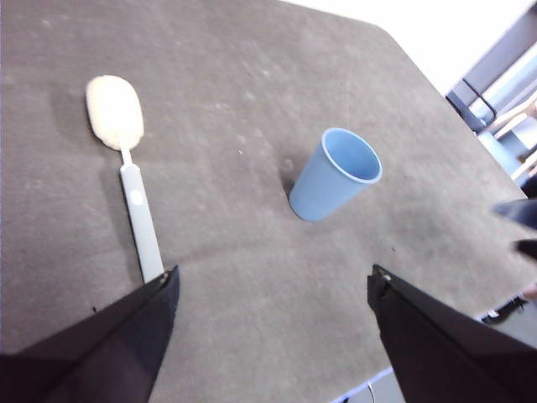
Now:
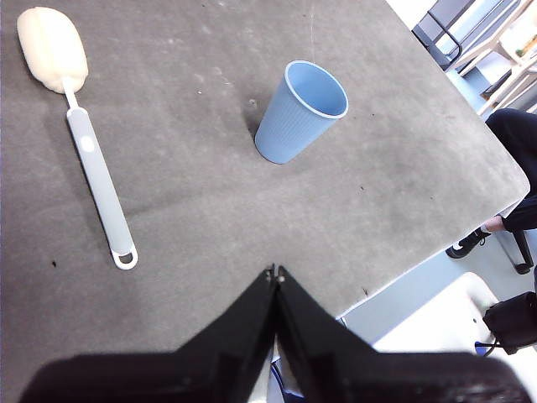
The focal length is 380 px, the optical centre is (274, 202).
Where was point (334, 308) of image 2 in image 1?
[361, 374]
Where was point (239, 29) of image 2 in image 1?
[279, 95]
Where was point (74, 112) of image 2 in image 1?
[127, 169]
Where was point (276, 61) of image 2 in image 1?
[313, 125]
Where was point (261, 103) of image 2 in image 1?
[297, 164]
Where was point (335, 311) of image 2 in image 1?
[362, 377]
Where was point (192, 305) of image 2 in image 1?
[219, 360]
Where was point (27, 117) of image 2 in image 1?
[85, 171]
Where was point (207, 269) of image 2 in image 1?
[236, 324]
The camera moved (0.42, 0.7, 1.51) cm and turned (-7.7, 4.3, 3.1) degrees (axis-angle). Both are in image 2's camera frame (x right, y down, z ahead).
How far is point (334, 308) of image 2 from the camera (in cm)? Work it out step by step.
Match in image 1: (361, 374)
Lens distortion: small
Without the rotation = (361, 374) rotated by (7.7, -4.3, -3.1) degrees = (335, 310)
Shift in y = 310 - 308 = 2 px, too small to triangulate
Depth by eye: about 41.8 cm
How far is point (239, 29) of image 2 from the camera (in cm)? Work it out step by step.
Match in image 1: (279, 95)
Lens distortion: small
Without the rotation = (279, 95) rotated by (7.7, -4.3, -3.1) degrees = (242, 38)
Shift in y = 38 - 29 = 9 px, too small to triangulate
Depth by eye: about 61.4 cm
